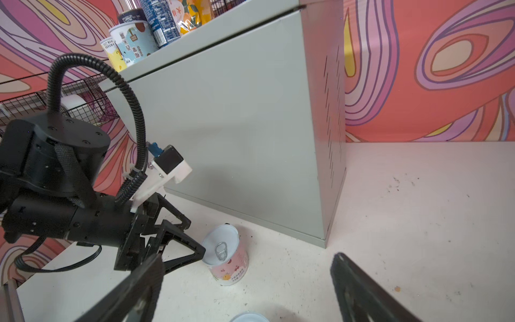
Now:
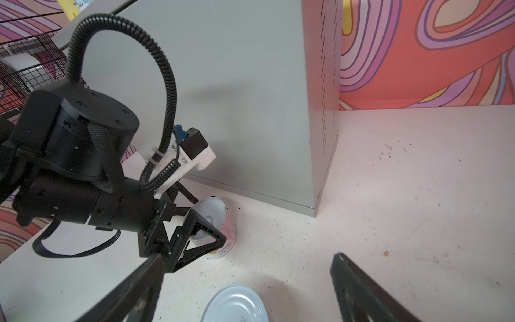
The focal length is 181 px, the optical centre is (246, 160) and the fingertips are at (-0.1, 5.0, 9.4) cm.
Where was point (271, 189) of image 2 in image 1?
[281, 218]
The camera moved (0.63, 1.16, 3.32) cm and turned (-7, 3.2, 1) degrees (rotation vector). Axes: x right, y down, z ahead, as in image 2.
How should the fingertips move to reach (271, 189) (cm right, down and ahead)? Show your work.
Same point in image 1: (281, 218)
Lens distortion: small
Corrected for the turn = (281, 218) rotated by (7, -3.2, -1) degrees = (270, 194)
Shift in y = 194 - 189 = 5 px, too small to triangulate
Depth ≈ 32.6 cm
Right of the camera ≈ 4.5 cm
Down from the camera ≈ 5.0 cm
From the fingertips = (right, down, depth) - fingertips = (4.5, 5.0, 32.6) - (-0.1, 5.0, 9.4) = (4.6, 0.0, 23.2) cm
Between the fingers? no
